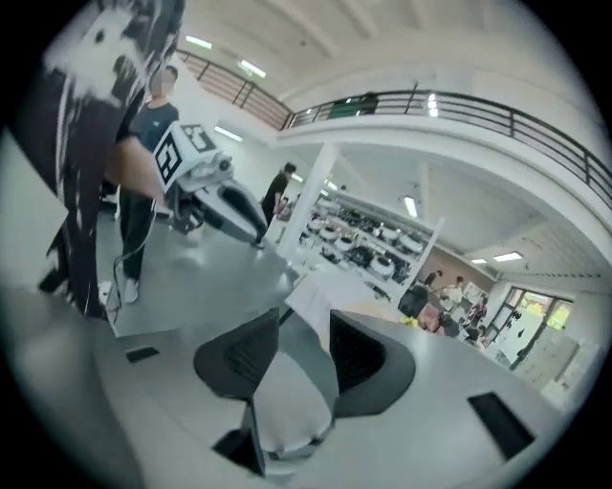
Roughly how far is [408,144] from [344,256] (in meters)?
1.793

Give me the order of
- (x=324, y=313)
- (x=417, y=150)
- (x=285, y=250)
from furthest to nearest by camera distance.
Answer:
(x=285, y=250) → (x=417, y=150) → (x=324, y=313)

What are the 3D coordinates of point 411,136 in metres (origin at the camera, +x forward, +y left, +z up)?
(1.405, -1.391, 1.382)

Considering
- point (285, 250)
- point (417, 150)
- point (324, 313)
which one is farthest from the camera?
point (285, 250)

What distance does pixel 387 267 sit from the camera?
167.5cm

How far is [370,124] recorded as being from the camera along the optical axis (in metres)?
1.794

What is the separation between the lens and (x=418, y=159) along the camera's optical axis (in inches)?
59.24

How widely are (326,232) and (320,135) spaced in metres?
2.225

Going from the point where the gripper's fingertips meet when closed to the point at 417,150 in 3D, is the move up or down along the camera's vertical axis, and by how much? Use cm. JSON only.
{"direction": "up", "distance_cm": 118.3}

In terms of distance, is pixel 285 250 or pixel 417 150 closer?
pixel 417 150

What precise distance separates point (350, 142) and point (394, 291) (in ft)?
7.985

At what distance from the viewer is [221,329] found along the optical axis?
106.8 centimetres

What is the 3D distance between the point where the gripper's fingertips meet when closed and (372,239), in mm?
1834

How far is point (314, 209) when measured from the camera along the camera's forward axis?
2.696 meters

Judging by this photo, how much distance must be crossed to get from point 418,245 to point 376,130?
1.839 metres

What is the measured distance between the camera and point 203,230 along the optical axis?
2.331 metres

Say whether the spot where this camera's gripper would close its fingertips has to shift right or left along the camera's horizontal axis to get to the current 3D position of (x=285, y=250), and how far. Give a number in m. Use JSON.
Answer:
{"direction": "left", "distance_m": 0.427}

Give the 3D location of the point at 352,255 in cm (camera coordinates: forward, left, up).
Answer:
(201.5, -66.3, -21.5)

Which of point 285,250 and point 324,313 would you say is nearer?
point 324,313

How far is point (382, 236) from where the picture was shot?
1662mm

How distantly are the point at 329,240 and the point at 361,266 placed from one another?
73.1cm

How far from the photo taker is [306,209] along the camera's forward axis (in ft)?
8.866

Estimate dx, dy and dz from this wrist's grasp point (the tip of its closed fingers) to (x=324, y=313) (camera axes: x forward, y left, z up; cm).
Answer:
(78.5, -12.9, -43.2)

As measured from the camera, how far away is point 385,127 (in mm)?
1643

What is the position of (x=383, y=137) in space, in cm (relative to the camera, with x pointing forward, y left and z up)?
(171.0, -114.3, 152.7)

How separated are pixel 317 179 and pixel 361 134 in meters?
1.111
